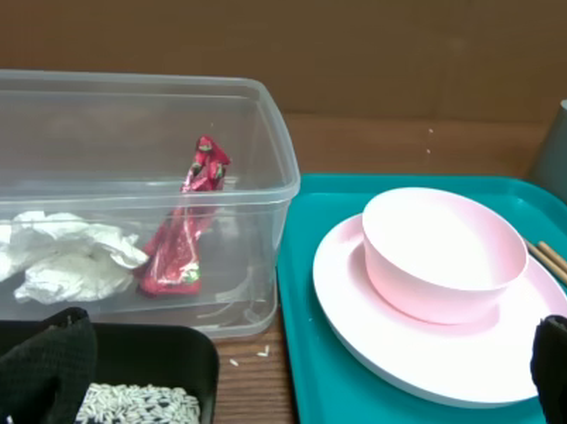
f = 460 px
My fingers vs the plate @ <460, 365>: how far apart, left to right?
right 92 mm
how far away is the teal tray @ <344, 395> from the camera in this shot
roughly 268 mm
How far to the left or right of where the gripper is pointing is the black tray @ <162, 355>?
left 82 mm
Check whether the teal tray @ <344, 395> lies right of the TCP. Write 1 for yes and 0 for no.
1
How far in front of the end effector tip, along its axis, is the plate?
roughly 134 mm
How far forward until the jaws are level with the black tray @ <162, 355>?
roughly 107 mm
